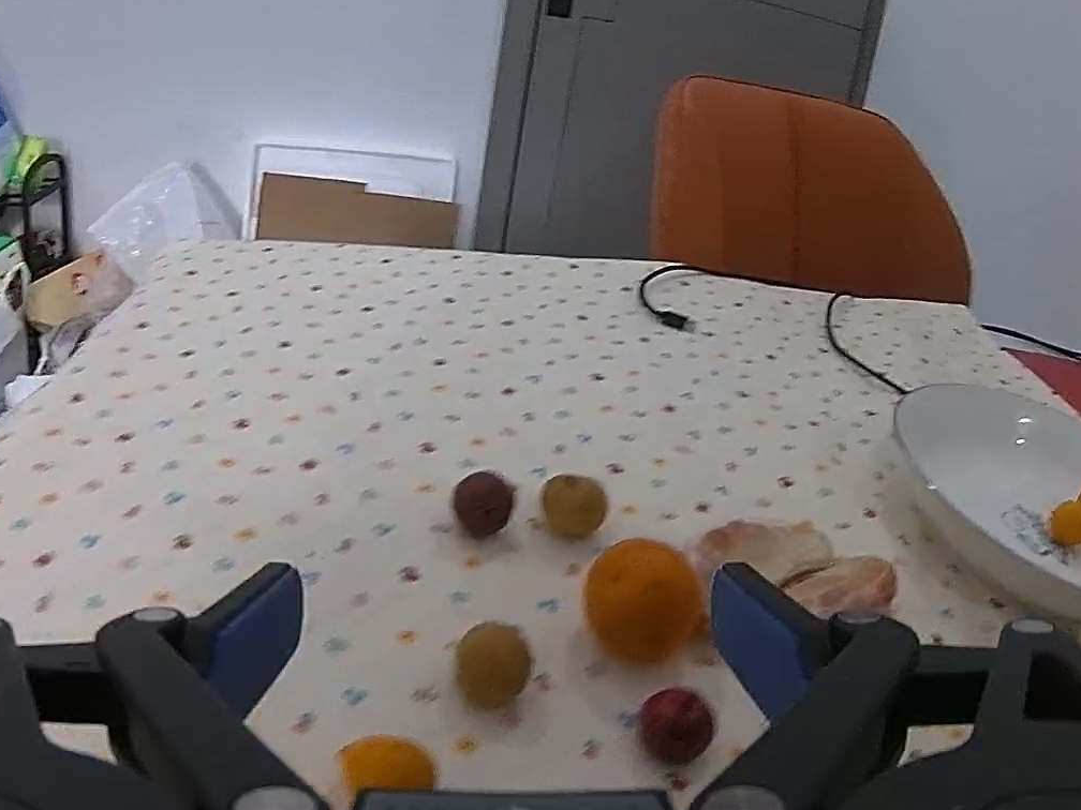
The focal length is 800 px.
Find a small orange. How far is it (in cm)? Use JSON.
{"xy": [640, 587], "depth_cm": 25.9}
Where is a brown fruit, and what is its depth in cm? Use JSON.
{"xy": [492, 655], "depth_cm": 23.9}
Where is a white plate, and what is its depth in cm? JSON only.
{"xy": [992, 462], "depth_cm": 41.4}
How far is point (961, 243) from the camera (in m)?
0.842
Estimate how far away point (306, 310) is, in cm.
48.5
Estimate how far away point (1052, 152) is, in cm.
112.3
